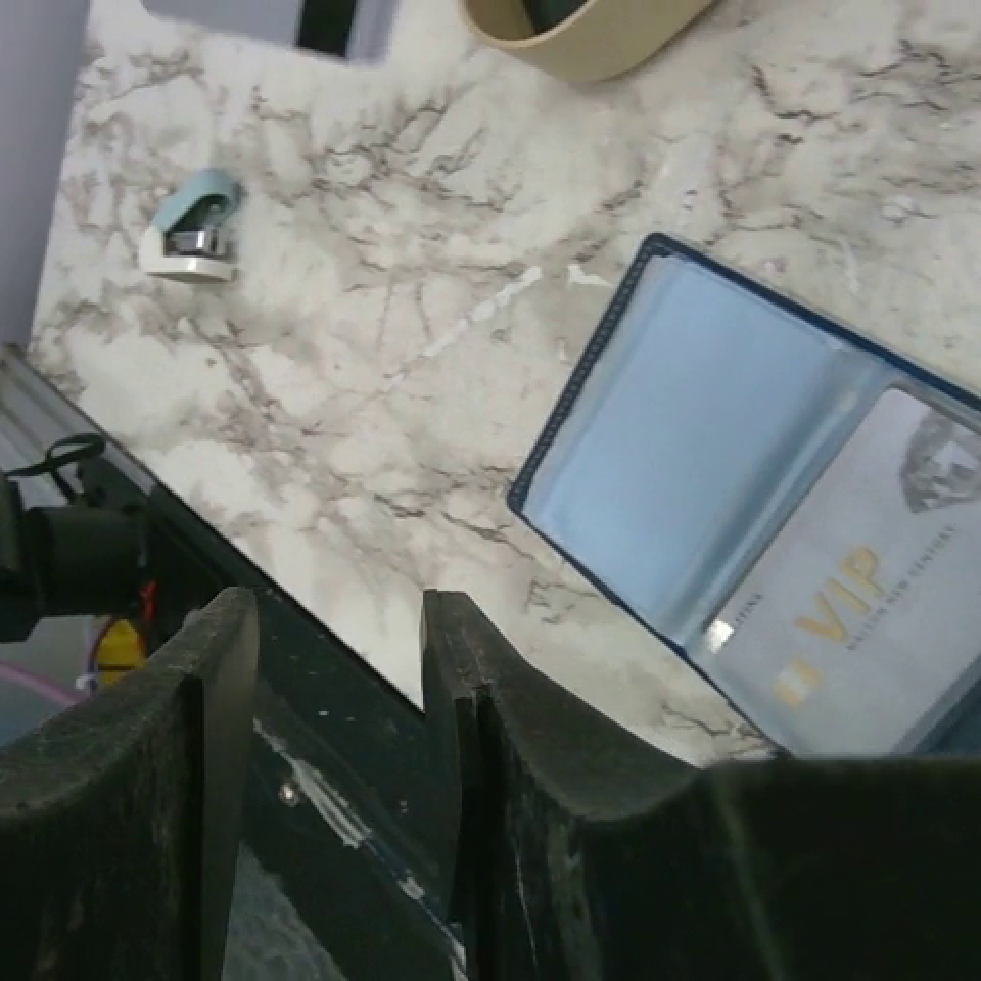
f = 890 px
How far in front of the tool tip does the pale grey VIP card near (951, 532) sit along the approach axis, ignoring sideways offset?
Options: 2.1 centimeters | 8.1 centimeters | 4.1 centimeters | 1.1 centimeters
4.1 centimeters
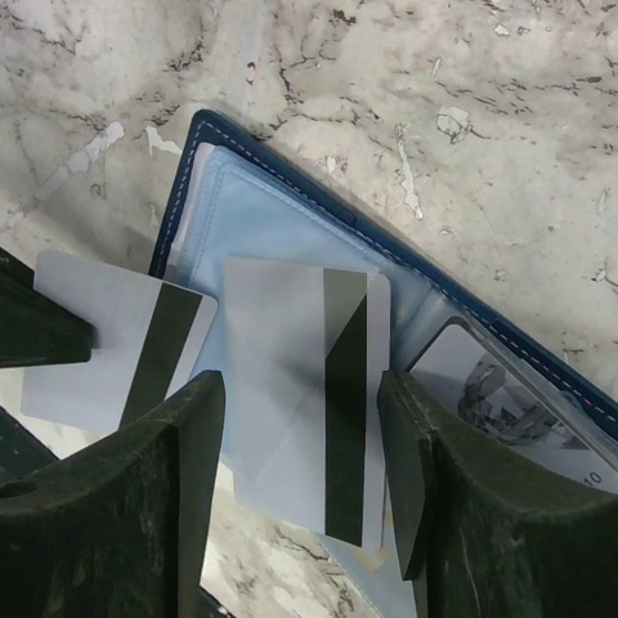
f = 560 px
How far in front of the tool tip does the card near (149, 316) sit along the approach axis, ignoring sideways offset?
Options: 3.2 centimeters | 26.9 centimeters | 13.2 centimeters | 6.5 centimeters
3.2 centimeters
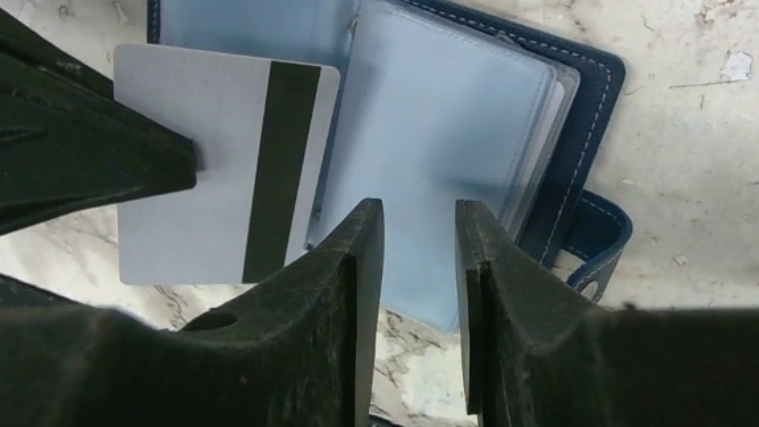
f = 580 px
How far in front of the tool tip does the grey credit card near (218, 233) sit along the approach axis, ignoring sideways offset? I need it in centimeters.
0.7 centimeters.
